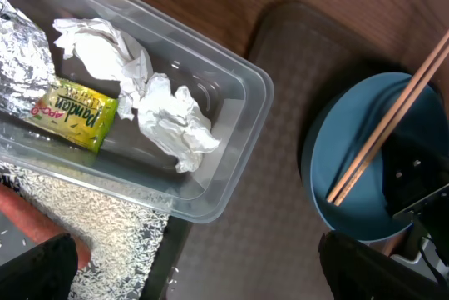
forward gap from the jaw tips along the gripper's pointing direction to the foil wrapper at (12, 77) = 17 cm
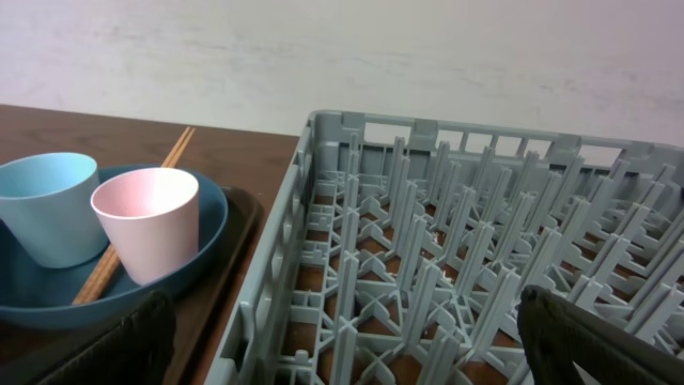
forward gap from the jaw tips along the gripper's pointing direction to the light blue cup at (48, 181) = 21 cm
